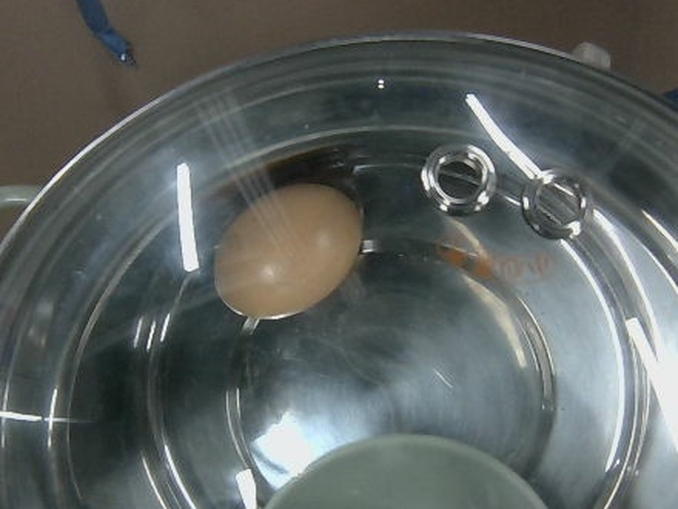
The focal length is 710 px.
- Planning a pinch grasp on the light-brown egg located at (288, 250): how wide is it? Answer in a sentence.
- I'd put it at 6.0 centimeters.
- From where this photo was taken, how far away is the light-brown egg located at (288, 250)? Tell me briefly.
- 25.0 centimeters from the camera.
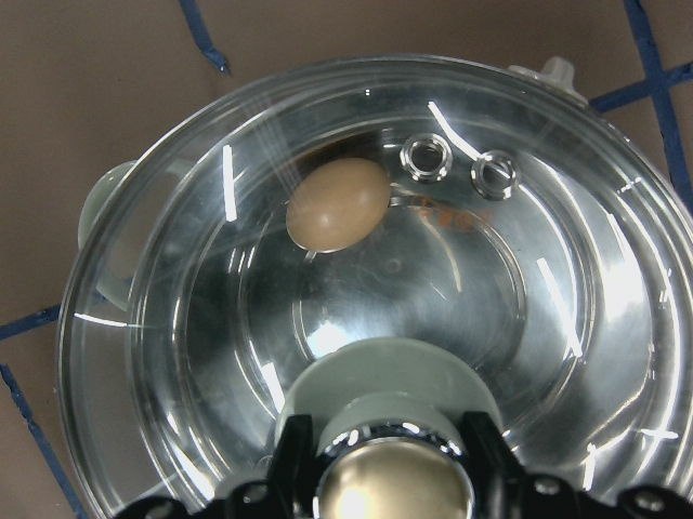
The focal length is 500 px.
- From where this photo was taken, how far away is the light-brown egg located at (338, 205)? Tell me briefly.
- 25.1 centimeters from the camera.
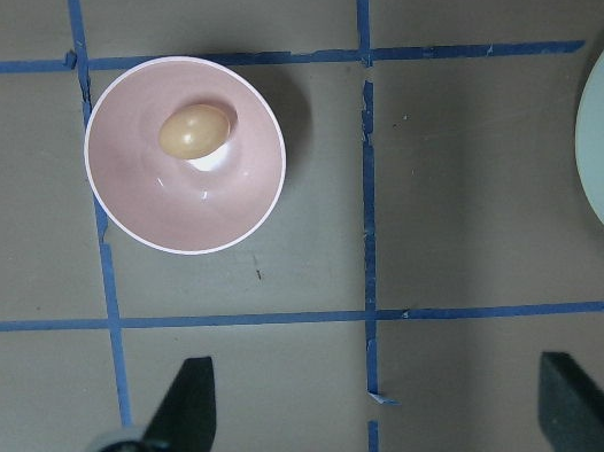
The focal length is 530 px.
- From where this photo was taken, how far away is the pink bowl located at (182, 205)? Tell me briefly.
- 45.1 centimeters from the camera.
